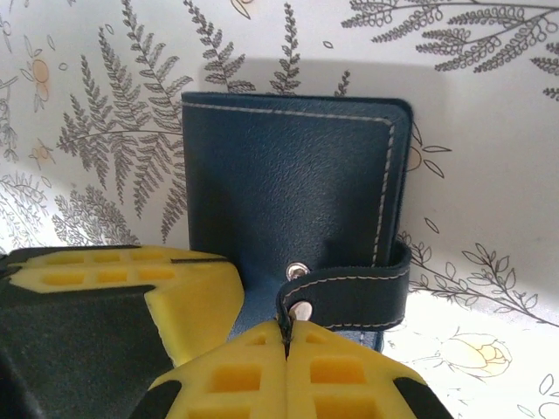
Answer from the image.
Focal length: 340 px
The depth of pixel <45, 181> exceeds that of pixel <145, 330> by 10.9 cm.
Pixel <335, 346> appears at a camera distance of 7.5 cm.
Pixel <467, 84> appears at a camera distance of 8.7 cm.
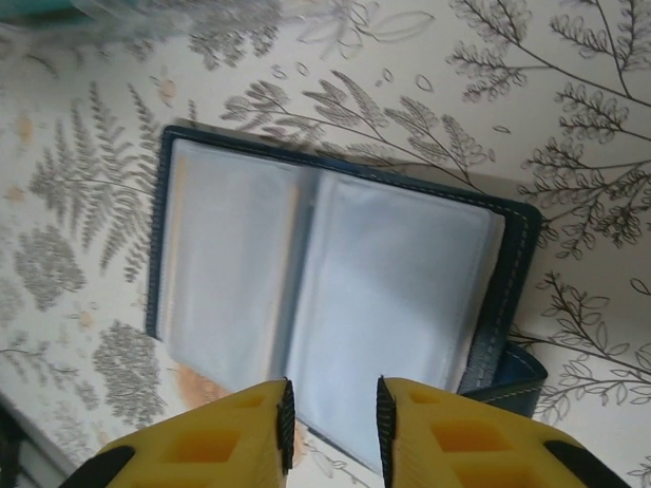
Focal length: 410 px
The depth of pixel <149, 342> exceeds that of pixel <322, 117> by 6.2 cm.
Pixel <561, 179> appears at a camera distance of 11.7 cm.
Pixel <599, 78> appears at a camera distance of 11.0 cm.
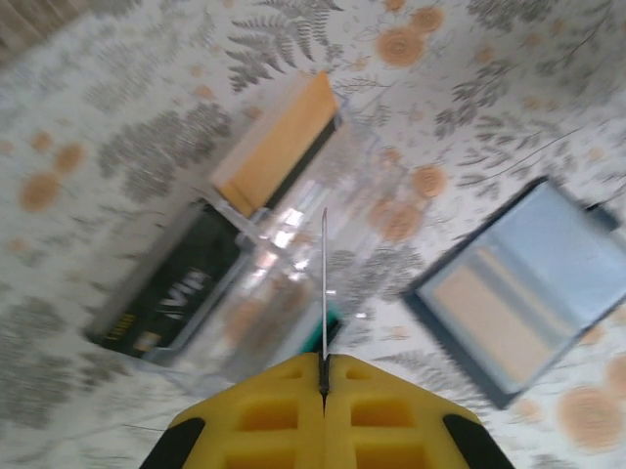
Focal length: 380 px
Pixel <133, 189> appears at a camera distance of 34.3 cm.
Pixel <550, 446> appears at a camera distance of 25.5 cm.
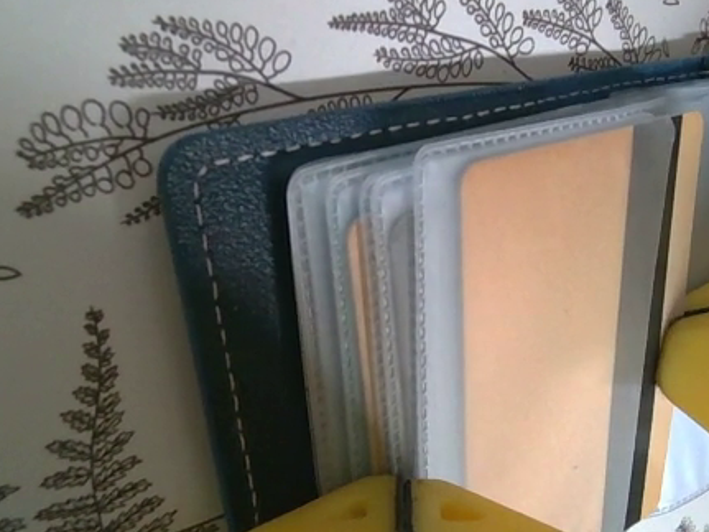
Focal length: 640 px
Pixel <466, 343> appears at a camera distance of 9.0 cm.
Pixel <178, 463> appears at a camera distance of 8.4 cm.
